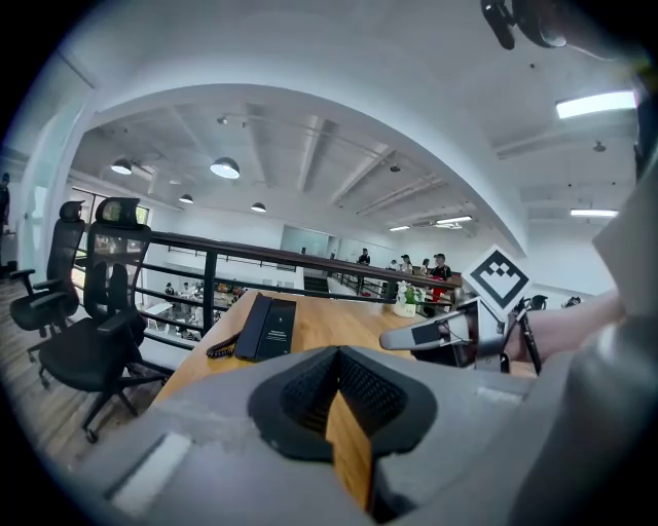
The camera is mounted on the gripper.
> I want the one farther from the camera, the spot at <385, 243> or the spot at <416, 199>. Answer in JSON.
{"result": "spot at <385, 243>"}
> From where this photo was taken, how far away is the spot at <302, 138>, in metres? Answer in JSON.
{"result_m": 3.27}
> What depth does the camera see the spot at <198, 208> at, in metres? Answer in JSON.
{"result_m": 5.42}
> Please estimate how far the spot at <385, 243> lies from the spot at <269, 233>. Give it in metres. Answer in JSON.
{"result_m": 5.23}
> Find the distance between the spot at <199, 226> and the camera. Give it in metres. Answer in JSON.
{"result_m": 5.43}
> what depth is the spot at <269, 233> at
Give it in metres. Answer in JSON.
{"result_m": 6.40}
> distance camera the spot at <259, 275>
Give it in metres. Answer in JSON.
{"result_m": 5.91}
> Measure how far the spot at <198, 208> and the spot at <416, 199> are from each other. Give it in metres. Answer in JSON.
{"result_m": 8.86}
